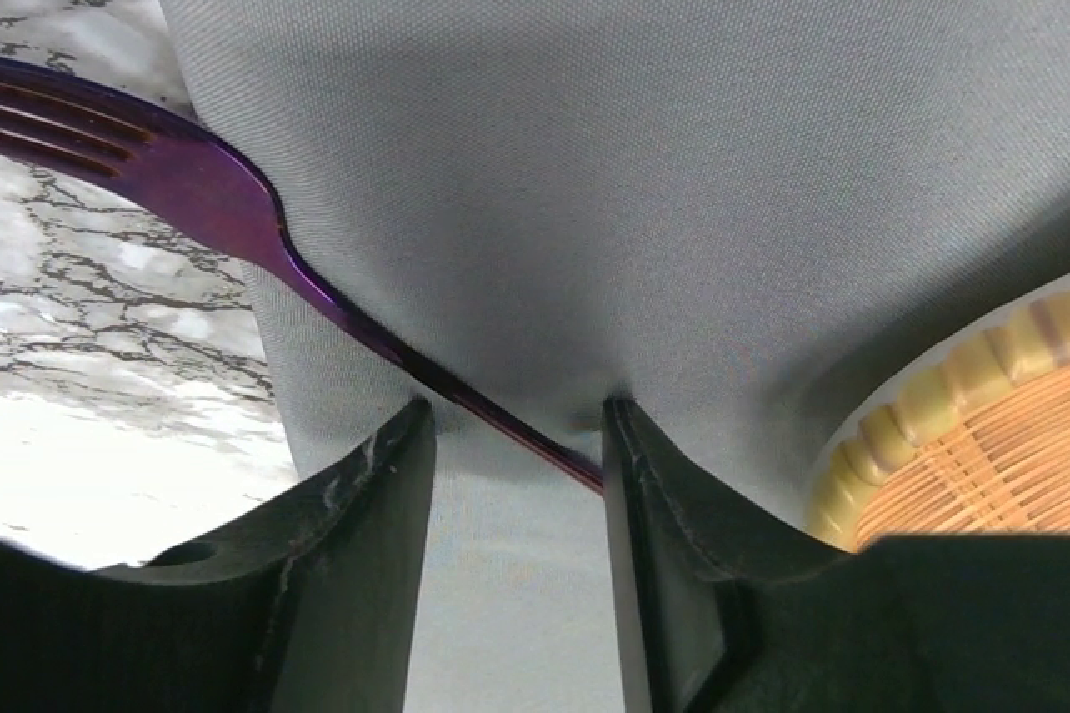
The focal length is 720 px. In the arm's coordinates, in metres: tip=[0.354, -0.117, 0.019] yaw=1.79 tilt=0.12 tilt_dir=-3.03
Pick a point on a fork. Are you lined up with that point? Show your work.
Fork: at (12, 109)
Spot straight below the gripper: (521, 412)
Offset right in the picture: about -0.072 m
Offset up in the picture: about 0.066 m
Picture right, in the arm's axes = (cos(yaw), sin(yaw)) = (cos(1.79), sin(1.79)) = (-0.217, 0.976)
Picture up, in the arm's axes = (-sin(yaw), cos(yaw)) = (-0.976, -0.217)
Move = offset right * picture right + offset up * picture up = -0.072 * (-0.217, 0.976) + 0.066 * (-0.976, -0.217) = (-0.049, -0.085) m
Goal = tip + move = (0.354, -0.117) + (-0.049, -0.085) = (0.305, -0.202) m
Distance to move = sqrt((-0.049)^2 + (-0.085)^2) = 0.098 m
Lined up (within 0.02 m)? 0.098 >= 0.02, so no
